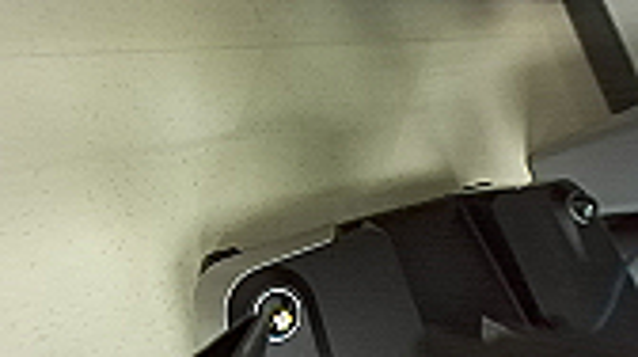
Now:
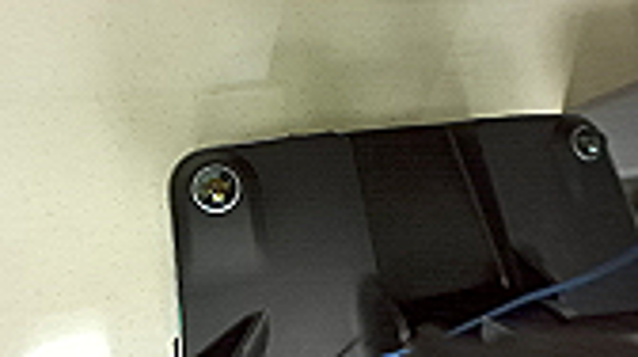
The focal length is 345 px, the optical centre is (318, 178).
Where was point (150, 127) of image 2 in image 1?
[150, 220]
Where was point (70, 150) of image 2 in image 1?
[61, 258]
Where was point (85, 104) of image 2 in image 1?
[75, 204]
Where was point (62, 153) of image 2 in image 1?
[52, 264]
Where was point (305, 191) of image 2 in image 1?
[358, 297]
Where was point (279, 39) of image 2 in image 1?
[273, 115]
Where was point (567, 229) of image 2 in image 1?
[582, 291]
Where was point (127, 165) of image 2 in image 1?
[128, 266]
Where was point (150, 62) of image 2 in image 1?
[143, 151]
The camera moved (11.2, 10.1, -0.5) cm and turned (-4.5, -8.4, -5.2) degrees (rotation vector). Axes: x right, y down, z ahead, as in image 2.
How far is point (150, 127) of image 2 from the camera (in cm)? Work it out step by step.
Same point in image 1: (150, 220)
Lens distortion: small
Corrected for the turn = (150, 220) rotated by (4.5, 8.4, 5.2) degrees = (208, 179)
Disparity in x = 208 - 150 = 58 px
Pixels from centre = 208 - 318 = -110 px
Depth = (focal length · move right - pixels from centre · move ahead) / disparity = (345 · 11.2 - (-110) · (-0.5)) / 58 = (3864 - 55) / 58 = 3809 / 58 = 65.7 cm
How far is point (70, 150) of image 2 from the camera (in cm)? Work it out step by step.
Same point in image 1: (61, 258)
Lens distortion: small
Corrected for the turn = (61, 258) rotated by (4.5, 8.4, 5.2) degrees = (131, 205)
Disparity in x = 131 - 70 = 61 px
Pixels from centre = 131 - 318 = -187 px
Depth = (focal length · move right - pixels from centre · move ahead) / disparity = (345 · 11.2 - (-187) · (-0.5)) / 61 = (3864 - 93.5) / 61 = 3770.5 / 61 = 61.8 cm
